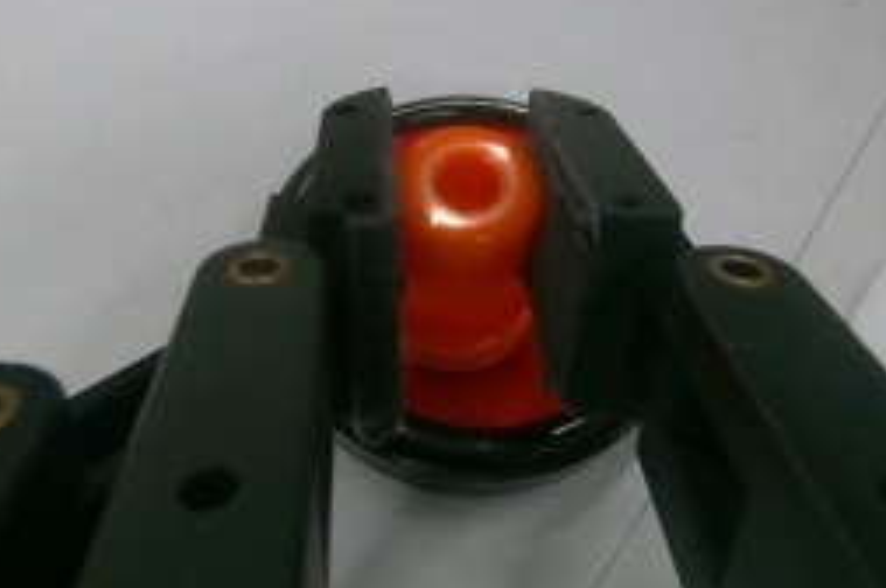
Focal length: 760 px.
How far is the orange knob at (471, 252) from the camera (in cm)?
10.0
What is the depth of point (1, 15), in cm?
16.4
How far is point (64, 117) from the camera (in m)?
0.150
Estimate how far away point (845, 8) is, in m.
0.174
